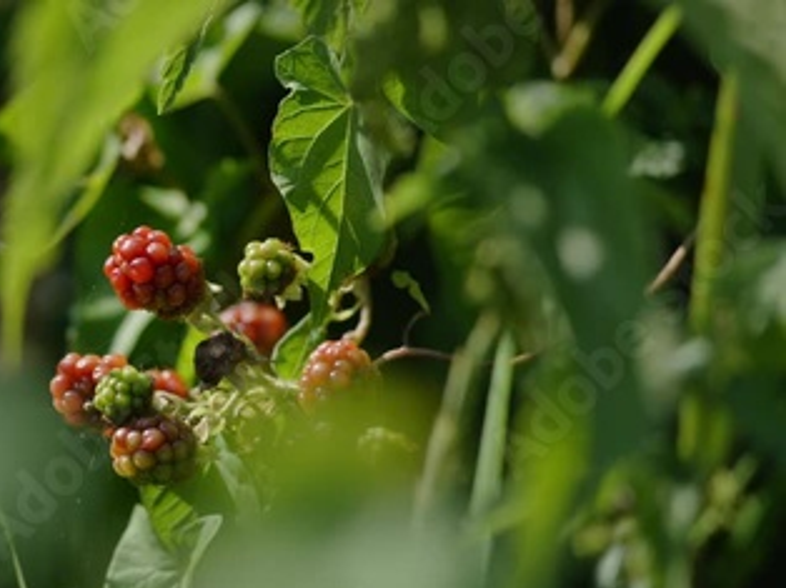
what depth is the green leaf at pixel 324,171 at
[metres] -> 0.413 m.
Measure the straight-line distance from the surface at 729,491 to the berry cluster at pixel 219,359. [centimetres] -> 8.0 cm.
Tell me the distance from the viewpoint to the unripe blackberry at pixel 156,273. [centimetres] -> 42.3 cm.
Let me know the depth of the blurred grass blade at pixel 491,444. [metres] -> 0.415 m.
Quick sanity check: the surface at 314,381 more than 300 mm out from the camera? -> Yes.
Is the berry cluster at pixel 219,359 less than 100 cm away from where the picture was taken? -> Yes.
